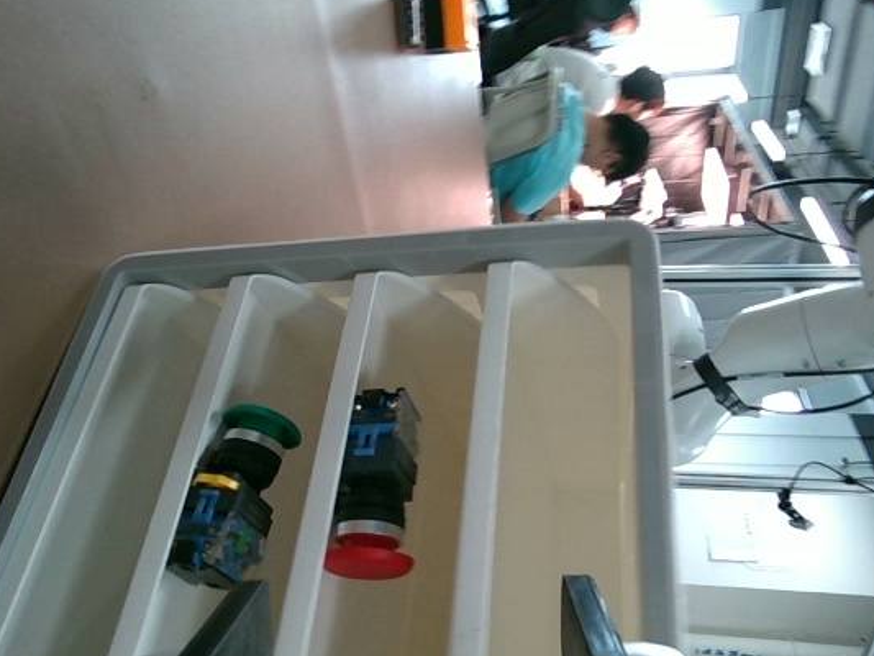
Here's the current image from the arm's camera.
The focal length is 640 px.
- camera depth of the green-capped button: 10.6 inches
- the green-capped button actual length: 3.1 inches
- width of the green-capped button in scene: 1.5 inches
